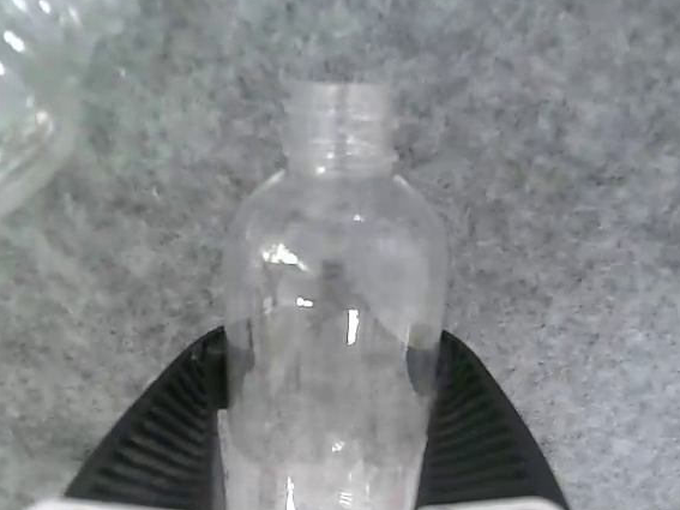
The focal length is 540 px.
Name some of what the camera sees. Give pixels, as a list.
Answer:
- clear plastic bottle (335, 243)

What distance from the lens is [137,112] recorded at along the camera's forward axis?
108mm

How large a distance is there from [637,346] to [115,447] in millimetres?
120

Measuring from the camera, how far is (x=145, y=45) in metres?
0.103

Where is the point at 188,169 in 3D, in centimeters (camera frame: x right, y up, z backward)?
(-3.1, 1.8, -11.2)

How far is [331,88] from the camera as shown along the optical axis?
0.106 meters

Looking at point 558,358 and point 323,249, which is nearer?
point 323,249

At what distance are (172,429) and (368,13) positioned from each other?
84mm

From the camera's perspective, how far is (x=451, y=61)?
0.349 ft

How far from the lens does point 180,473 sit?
0.287 feet

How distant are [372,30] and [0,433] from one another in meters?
0.129

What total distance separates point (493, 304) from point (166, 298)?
76 mm

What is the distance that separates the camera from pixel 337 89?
0.106 metres

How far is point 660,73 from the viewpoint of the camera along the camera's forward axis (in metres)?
0.109

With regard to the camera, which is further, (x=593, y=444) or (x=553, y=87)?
(x=593, y=444)

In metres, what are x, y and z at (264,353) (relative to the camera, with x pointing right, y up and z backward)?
(-0.016, -0.021, -0.118)

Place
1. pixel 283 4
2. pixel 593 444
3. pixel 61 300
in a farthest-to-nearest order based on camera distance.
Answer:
pixel 593 444
pixel 61 300
pixel 283 4

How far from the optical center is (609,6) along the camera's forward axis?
10.3cm
